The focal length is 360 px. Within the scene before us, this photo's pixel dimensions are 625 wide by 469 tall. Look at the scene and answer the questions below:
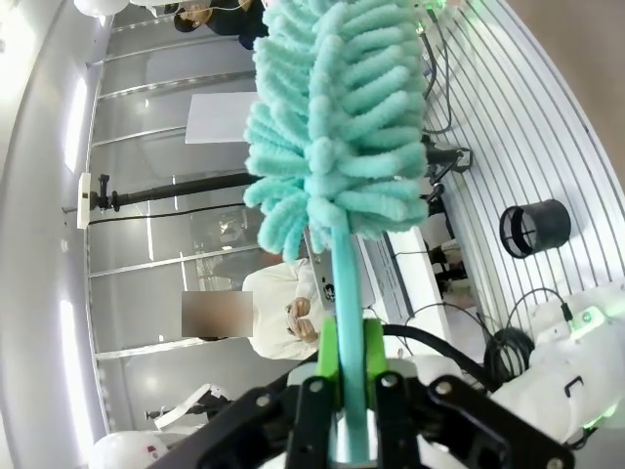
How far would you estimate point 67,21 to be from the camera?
2.25m

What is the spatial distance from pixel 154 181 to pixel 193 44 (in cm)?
166.9

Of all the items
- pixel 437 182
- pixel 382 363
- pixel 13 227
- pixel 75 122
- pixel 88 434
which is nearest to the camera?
pixel 382 363

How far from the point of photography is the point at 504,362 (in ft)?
1.90

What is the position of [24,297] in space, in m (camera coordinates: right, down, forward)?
(-1.800, 0.346, 1.761)

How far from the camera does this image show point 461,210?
0.71 metres

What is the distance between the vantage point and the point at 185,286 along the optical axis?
8.756 ft

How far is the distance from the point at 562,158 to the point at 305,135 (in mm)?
495

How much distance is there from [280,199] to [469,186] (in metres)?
0.65

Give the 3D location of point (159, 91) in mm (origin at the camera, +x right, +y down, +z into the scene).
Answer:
(-1462, -1532, 3154)

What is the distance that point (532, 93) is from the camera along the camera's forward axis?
445 mm

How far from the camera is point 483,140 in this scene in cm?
60.2

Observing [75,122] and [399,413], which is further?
[75,122]

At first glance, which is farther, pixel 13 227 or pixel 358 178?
pixel 13 227

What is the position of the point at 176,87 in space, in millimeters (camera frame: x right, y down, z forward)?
(-1294, -1571, 3187)

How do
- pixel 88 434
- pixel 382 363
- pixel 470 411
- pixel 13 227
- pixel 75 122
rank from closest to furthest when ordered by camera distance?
pixel 470 411
pixel 382 363
pixel 13 227
pixel 88 434
pixel 75 122

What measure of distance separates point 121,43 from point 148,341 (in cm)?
323.2

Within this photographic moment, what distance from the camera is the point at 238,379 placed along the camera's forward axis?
8.351 feet

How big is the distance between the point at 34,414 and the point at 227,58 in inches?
142.97

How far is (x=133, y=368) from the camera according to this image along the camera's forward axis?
2423mm

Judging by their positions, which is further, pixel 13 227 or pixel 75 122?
pixel 75 122

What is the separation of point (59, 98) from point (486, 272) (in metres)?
3.20

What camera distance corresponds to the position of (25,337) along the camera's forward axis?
169.6 centimetres
